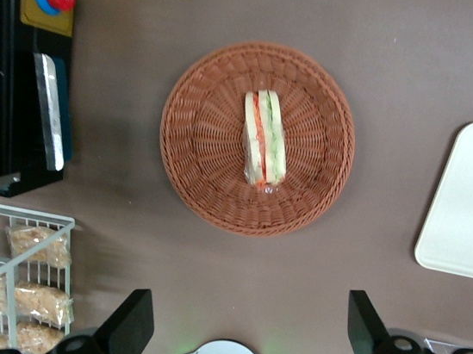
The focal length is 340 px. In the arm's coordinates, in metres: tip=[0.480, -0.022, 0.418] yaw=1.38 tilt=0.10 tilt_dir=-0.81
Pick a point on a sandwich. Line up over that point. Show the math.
Sandwich: at (264, 145)
Spot straight below the gripper: (280, 171)
Error right in the picture ≈ -0.022 m
Error up in the picture ≈ 0.034 m
Picture right, in the arm's axes = (cos(yaw), sin(yaw)) = (cos(1.38), sin(1.38)) = (0.190, 0.982)
Picture up, in the arm's axes = (-sin(yaw), cos(yaw)) = (-0.982, 0.190)
Move = error right × picture right + error up × picture up = -0.022 × (0.190, 0.982) + 0.034 × (-0.982, 0.190) = (-0.038, -0.015) m
Goal = tip + move = (0.480, -0.022) + (-0.038, -0.015) = (0.442, -0.037) m
Distance to move = √((-0.038)² + (-0.015)²) = 0.041 m
Lined up to begin with (within 0.02 m)? 0.041 ≥ 0.02, so no
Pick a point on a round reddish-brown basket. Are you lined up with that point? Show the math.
Round reddish-brown basket: at (203, 114)
Spot straight below the gripper: (280, 171)
Error right in the picture ≈ -0.128 m
Error up in the picture ≈ 0.074 m
Picture right, in the arm's axes = (cos(yaw), sin(yaw)) = (cos(1.38), sin(1.38)) = (0.190, 0.982)
Picture up, in the arm's axes = (-sin(yaw), cos(yaw)) = (-0.982, 0.190)
Move = error right × picture right + error up × picture up = -0.128 × (0.190, 0.982) + 0.074 × (-0.982, 0.190) = (-0.097, -0.112) m
Goal = tip + move = (0.480, -0.022) + (-0.097, -0.112) = (0.383, -0.134) m
Distance to move = √((-0.097)² + (-0.112)²) = 0.148 m
Lined up (within 0.02 m)? 0.148 ≥ 0.02, so no
